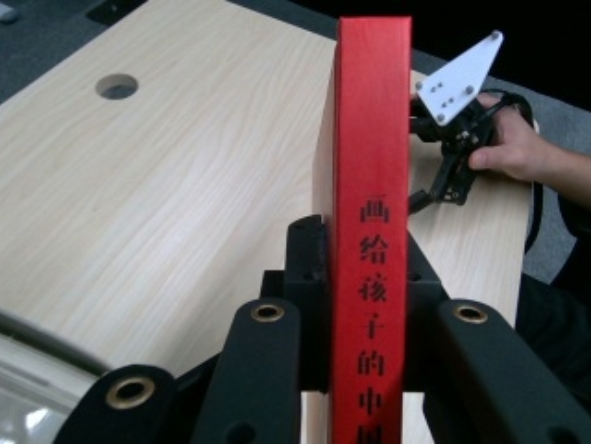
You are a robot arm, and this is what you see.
camera depth of the spot at (446,208): 17.6 in
straight-line distance the spot at (4,23) to the spot at (72,280): 68.3 in
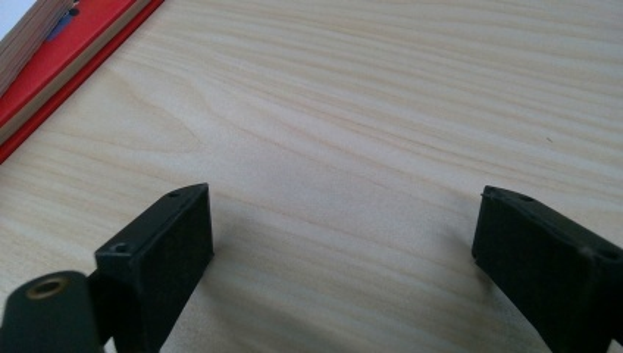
camera depth of the spot at (413,208): 4.2 in
straight-line distance the spot at (517,269) to the spot at (413,208): 1.6 in
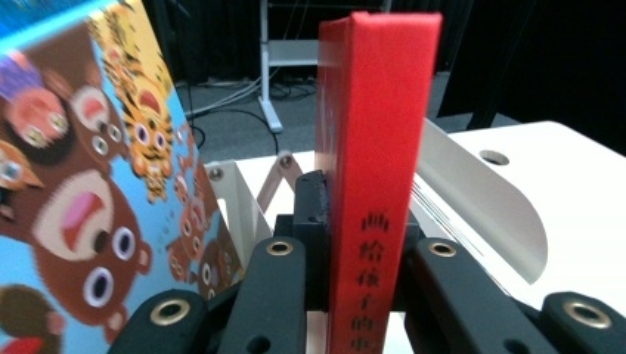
camera depth of the spot at (155,226): 5.4 in
straight-line distance the spot at (458,24) to the spot at (363,309): 114.5 in
